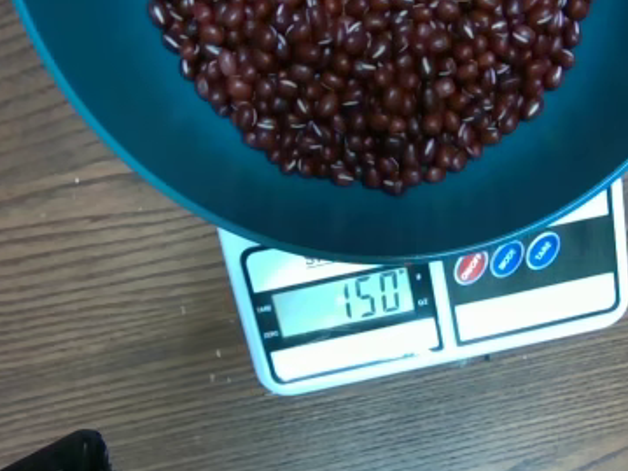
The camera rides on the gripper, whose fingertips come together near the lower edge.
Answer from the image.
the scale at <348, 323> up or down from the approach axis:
Down
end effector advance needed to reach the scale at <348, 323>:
11.8 cm
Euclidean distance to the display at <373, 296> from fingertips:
12.6 cm
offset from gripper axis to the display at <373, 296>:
0.7 cm to the left and 3.6 cm down
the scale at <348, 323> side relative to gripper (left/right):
Left
